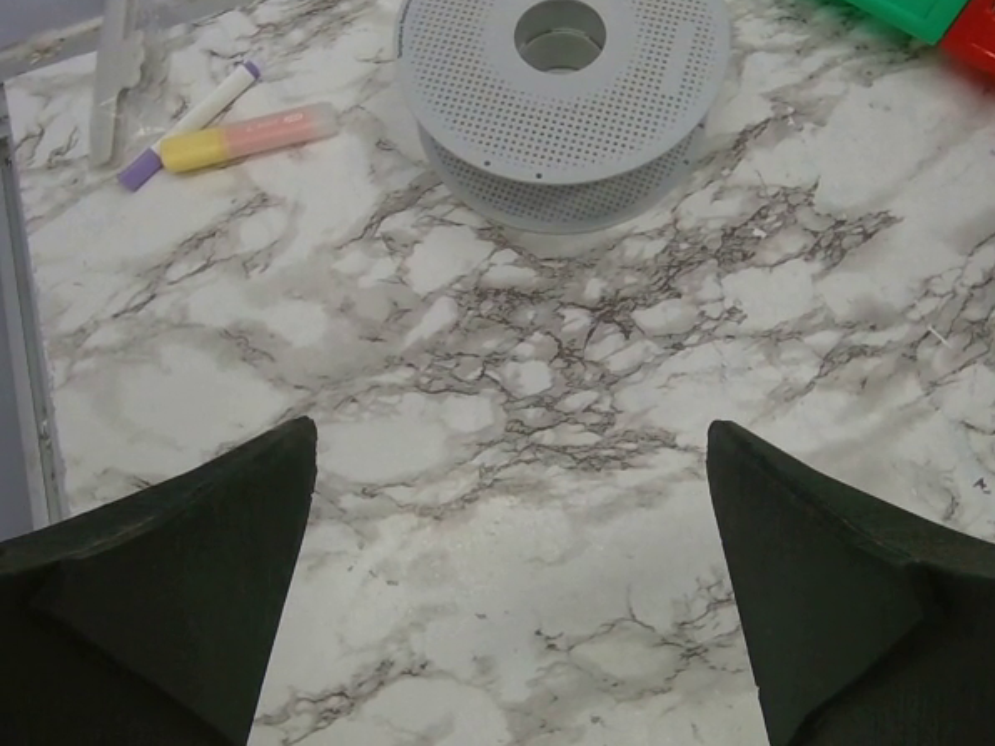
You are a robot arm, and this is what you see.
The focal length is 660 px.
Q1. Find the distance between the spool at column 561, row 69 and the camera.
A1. ~40.4cm.

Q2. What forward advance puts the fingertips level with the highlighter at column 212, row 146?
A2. ~30.5cm.

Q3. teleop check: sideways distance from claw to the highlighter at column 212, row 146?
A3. Left by 21.2cm.

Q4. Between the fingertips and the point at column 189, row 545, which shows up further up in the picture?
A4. The fingertips.

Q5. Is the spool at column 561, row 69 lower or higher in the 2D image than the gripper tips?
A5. Higher.

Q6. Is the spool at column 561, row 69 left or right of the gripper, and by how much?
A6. Right by 2.1cm.

